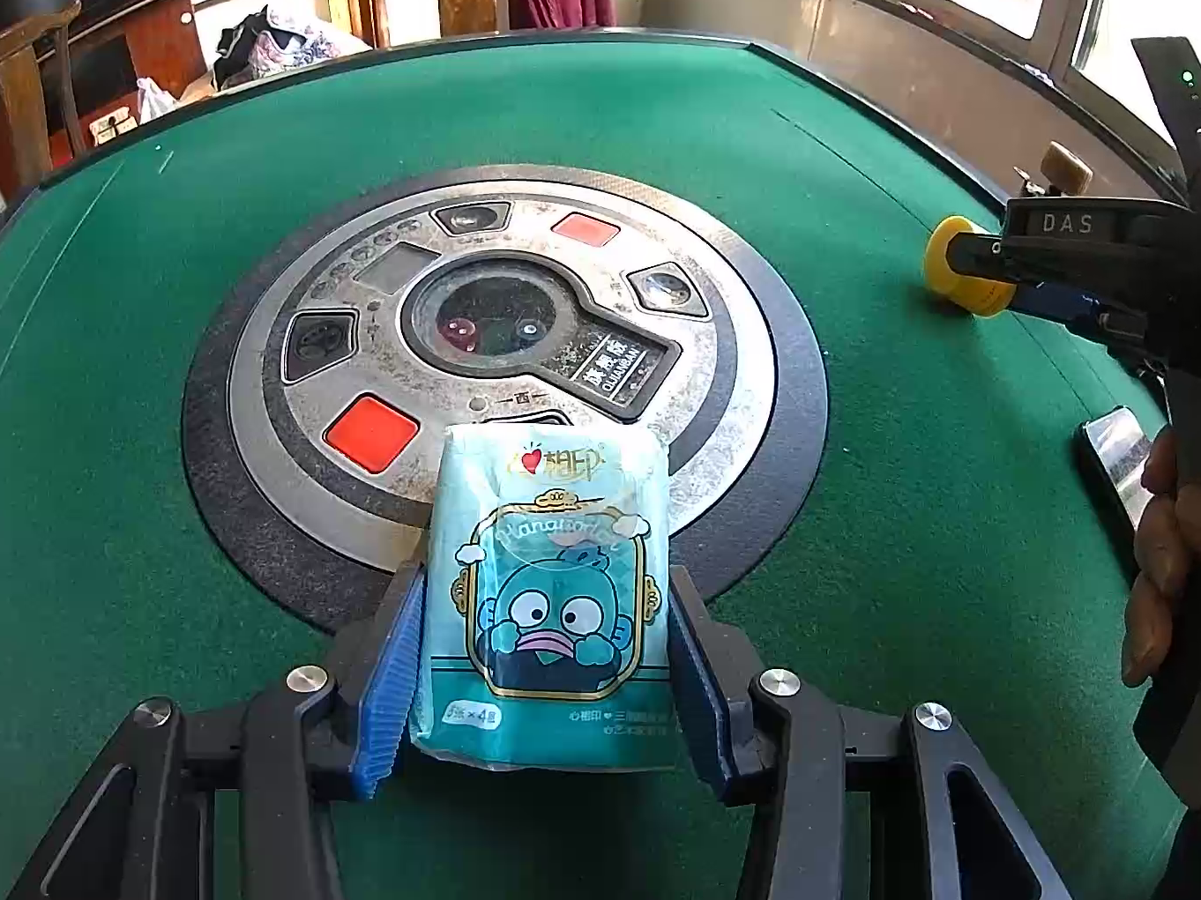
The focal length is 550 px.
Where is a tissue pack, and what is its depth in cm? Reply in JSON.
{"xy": [553, 598], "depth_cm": 10.3}
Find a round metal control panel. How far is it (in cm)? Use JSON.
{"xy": [504, 334], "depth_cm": 17.9}
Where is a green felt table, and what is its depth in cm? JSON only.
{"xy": [108, 493], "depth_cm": 14.3}
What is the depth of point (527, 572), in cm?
10.6
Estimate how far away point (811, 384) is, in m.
0.17
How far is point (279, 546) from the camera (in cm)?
13.5
